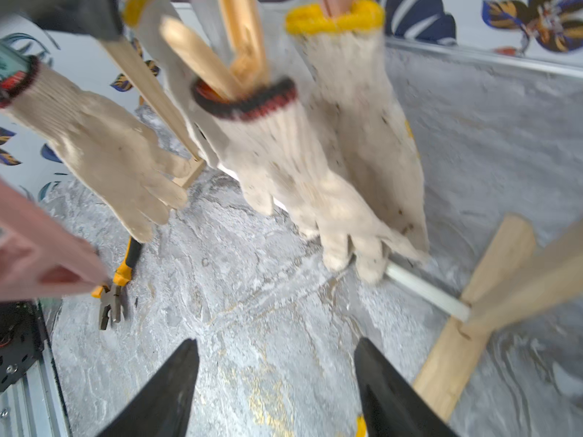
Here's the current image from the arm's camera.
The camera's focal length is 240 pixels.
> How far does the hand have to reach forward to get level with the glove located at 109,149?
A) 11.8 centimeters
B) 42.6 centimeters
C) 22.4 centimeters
C
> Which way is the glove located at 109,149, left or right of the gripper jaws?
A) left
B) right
A
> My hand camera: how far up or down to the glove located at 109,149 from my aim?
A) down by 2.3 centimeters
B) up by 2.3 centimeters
B
